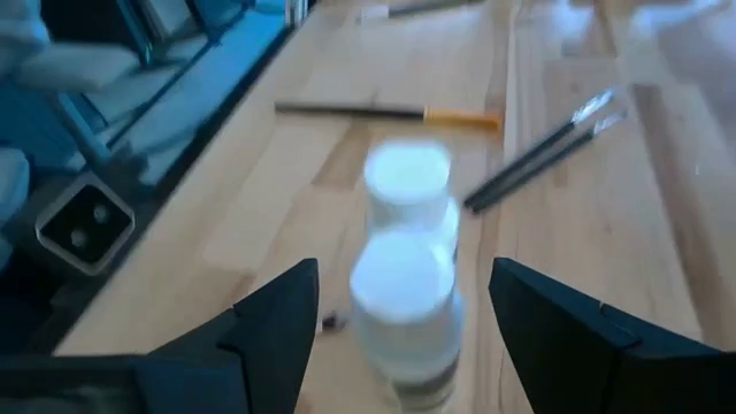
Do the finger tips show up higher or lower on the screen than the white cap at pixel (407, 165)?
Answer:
In the picture, the finger tips appear lower than the white cap at pixel (407, 165).
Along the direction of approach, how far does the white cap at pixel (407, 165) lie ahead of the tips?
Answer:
It's 0.017 m.
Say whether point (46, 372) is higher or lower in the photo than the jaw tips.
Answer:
In the photo, point (46, 372) appears lower than the jaw tips.
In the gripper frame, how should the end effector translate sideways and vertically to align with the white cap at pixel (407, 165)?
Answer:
You'd move 0.001 m left and 0.027 m up.
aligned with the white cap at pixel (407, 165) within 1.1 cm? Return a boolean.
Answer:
False
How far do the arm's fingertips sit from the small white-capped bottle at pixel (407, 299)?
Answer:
The gap is 0.023 m.
